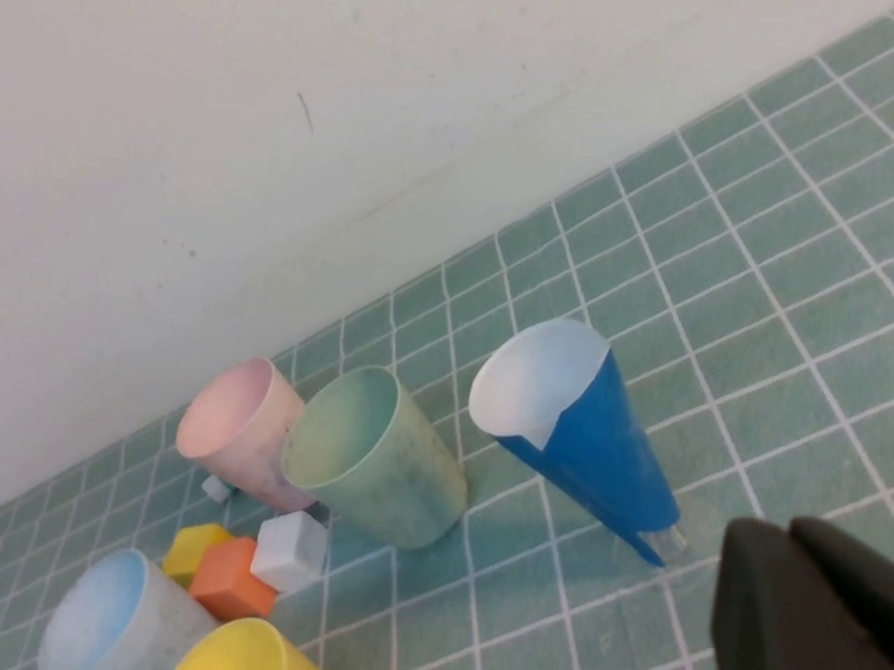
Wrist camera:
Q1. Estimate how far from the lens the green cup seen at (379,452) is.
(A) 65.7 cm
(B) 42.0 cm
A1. (B) 42.0 cm

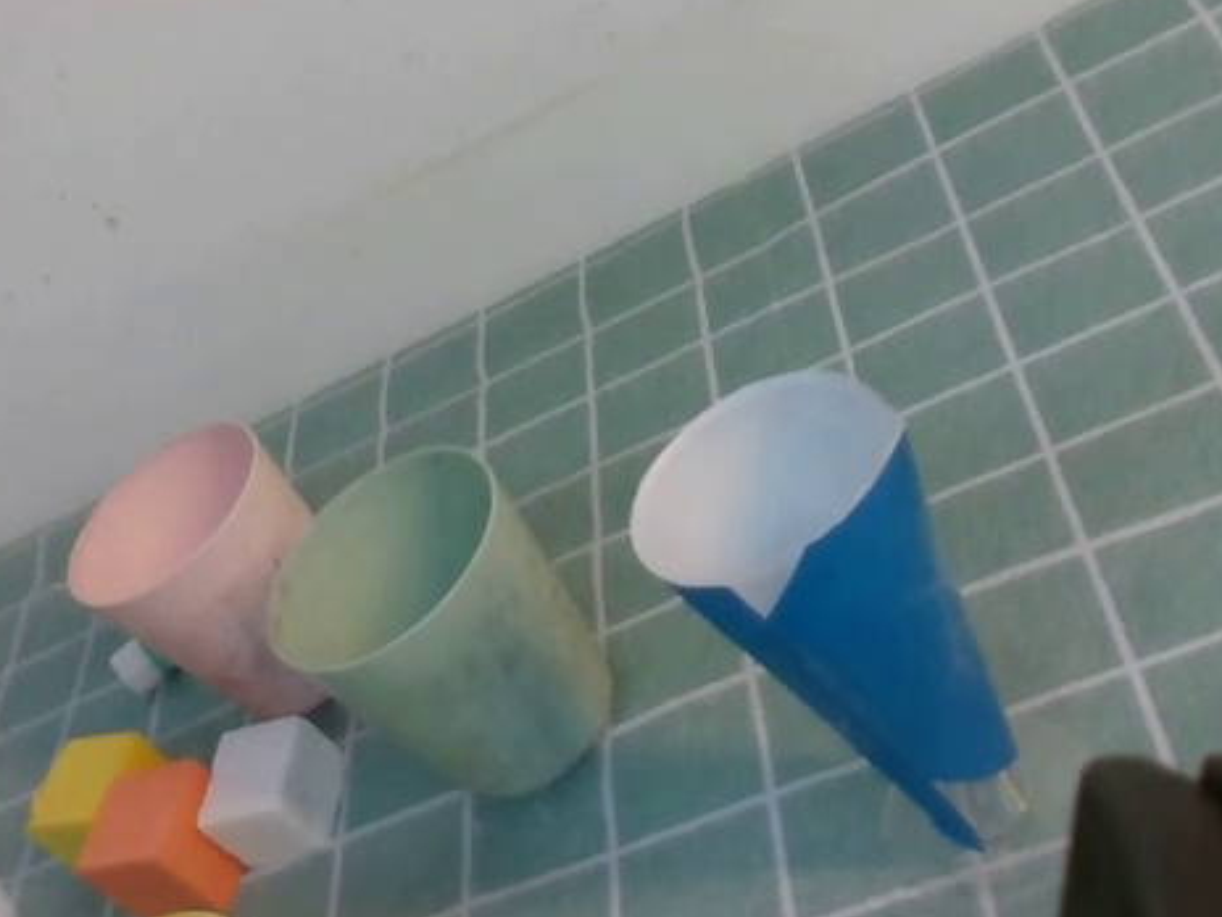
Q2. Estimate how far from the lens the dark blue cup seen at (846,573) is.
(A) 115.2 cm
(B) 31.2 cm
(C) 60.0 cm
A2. (B) 31.2 cm

